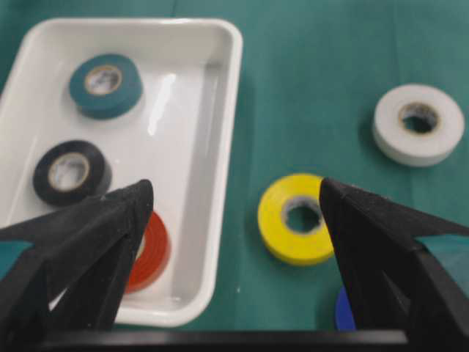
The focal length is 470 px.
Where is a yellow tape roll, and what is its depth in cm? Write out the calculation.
Position in the image: (298, 248)
Edge pixels: (285, 177), (300, 265)
Span in pixels = sqrt((300 - 285)**2 + (265 - 177)**2) = 89 px
True span ~ 7.5 cm
Depth = focal length * true span / span in pixels = 470 * 7.5 / 89 = 39.6 cm
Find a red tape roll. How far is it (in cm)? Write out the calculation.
Position in the image: (150, 264)
Edge pixels: (141, 289), (163, 224)
Span in pixels = sqrt((163 - 141)**2 + (289 - 224)**2) = 69 px
True span ~ 5.5 cm
Depth = focal length * true span / span in pixels = 470 * 5.5 / 69 = 37.5 cm
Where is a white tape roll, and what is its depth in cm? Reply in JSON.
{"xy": [419, 121], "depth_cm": 43.1}
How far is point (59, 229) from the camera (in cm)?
11.1
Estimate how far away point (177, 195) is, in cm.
41.8
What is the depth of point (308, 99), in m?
0.46
